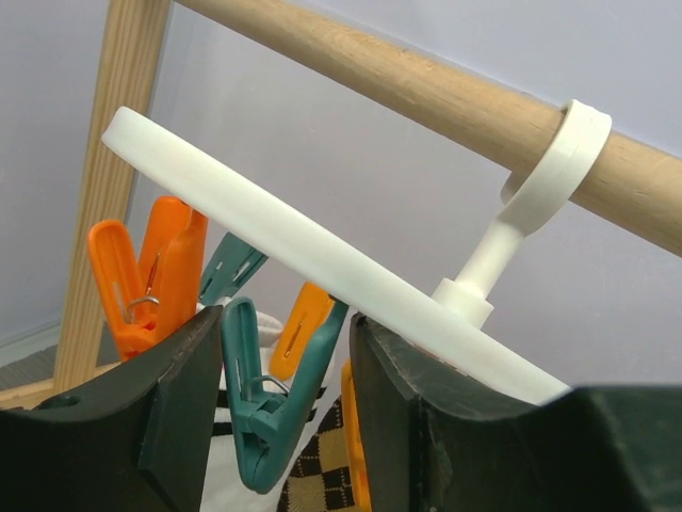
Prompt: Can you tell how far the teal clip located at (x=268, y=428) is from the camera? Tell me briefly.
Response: The teal clip located at (x=268, y=428) appears at a camera distance of 14.5 cm.

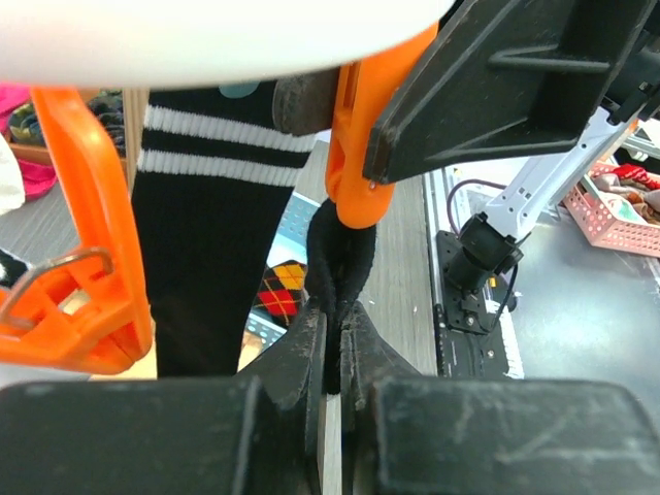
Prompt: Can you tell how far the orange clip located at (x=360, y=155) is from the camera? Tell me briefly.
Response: The orange clip located at (x=360, y=155) appears at a camera distance of 10.3 cm.

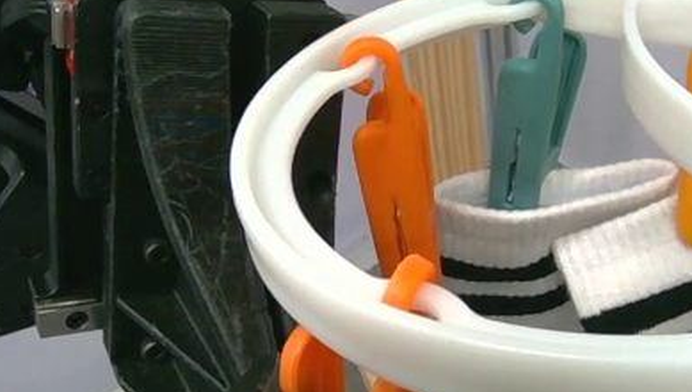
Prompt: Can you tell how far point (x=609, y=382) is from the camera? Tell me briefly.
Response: Point (x=609, y=382) appears at a camera distance of 8.7 cm.

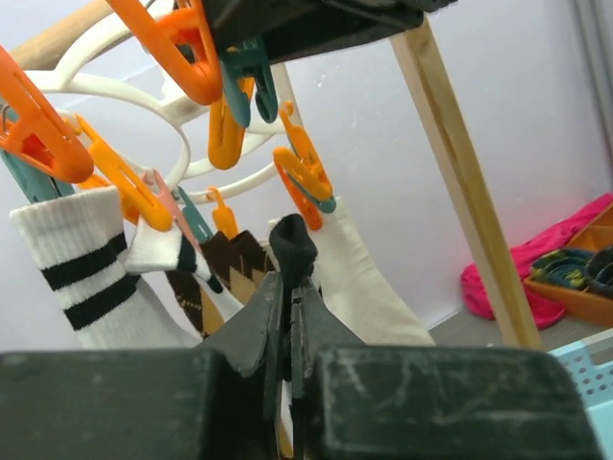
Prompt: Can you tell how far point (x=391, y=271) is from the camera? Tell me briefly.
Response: Point (x=391, y=271) appears at a camera distance of 72.4 cm.

